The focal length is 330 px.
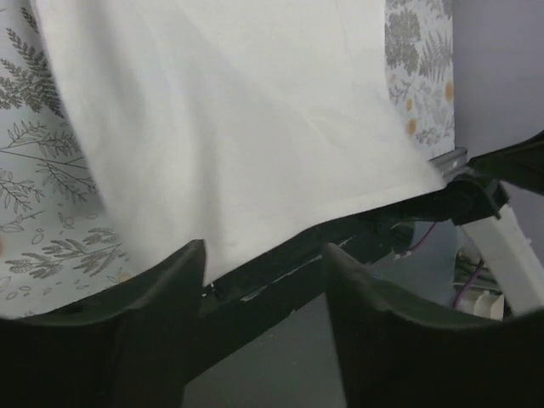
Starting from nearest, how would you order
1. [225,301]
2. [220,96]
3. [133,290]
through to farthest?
[133,290]
[220,96]
[225,301]

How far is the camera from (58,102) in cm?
24.0

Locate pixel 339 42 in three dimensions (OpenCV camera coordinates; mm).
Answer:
(97, -215, 434)

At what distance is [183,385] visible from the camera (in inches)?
4.37

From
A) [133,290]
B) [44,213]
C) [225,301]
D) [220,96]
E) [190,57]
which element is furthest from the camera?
[225,301]

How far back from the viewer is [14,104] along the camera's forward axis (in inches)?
8.82

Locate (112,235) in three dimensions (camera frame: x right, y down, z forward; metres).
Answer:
(-0.126, 0.024, 0.274)

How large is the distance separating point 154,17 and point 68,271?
0.709 feet

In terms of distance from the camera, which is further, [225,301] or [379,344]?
[225,301]

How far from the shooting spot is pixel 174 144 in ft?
0.899

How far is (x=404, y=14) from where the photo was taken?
0.541 meters

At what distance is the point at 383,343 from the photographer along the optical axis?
0.230 ft

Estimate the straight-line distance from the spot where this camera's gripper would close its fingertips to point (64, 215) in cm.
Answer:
18.1

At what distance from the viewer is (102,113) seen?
0.795 feet

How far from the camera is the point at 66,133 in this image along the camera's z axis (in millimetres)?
245

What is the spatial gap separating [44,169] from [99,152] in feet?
0.133

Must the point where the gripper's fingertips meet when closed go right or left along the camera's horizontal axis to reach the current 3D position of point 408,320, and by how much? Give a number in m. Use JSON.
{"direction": "right", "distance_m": 0.028}

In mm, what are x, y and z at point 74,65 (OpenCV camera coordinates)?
(-138, -102, 238)

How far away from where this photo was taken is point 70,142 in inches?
9.75

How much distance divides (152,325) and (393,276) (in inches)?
23.07

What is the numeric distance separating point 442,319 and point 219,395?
0.363m

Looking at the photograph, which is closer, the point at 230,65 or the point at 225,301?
the point at 230,65

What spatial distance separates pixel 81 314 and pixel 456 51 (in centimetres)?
84.6

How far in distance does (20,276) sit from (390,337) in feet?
0.860

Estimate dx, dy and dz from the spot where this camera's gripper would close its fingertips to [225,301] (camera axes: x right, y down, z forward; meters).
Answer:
(-0.041, 0.083, 0.207)

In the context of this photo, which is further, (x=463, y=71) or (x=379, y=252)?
(x=463, y=71)

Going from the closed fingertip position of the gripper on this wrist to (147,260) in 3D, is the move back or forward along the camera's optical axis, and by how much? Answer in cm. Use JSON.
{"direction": "forward", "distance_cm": 11.5}
